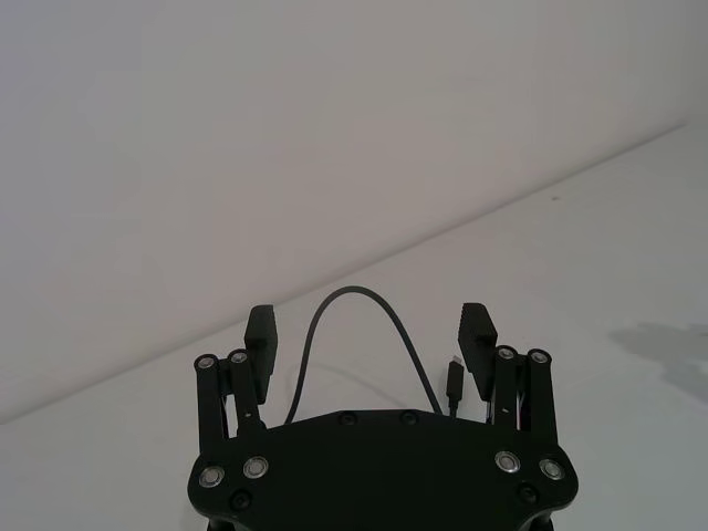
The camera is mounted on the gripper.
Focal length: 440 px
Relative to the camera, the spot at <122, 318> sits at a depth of 42 cm.
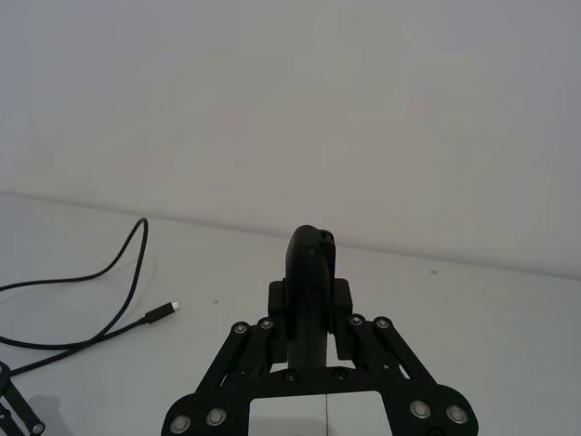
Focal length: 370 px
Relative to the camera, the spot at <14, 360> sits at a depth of 34 cm.
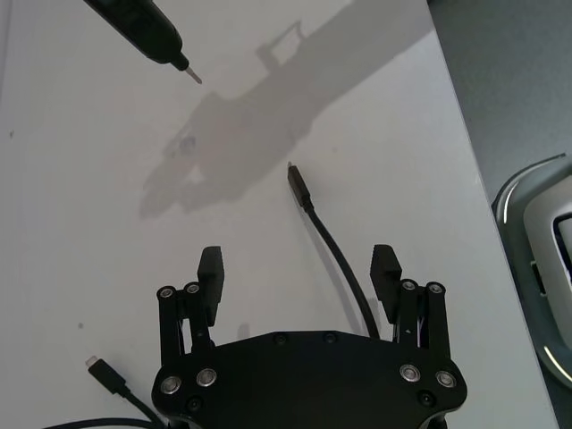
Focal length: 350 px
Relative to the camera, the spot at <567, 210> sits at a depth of 58 cm.
